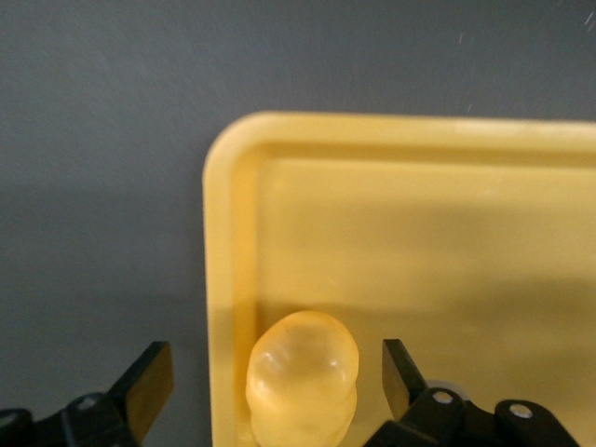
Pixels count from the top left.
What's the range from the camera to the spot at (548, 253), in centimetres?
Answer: 22.7 cm
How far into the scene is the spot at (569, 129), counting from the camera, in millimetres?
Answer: 188 mm
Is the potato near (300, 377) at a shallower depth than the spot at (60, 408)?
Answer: Yep
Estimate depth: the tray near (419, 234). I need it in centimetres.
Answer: 22.4 cm
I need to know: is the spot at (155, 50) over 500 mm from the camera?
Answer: Nope
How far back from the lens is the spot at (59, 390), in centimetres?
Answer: 25.4 cm
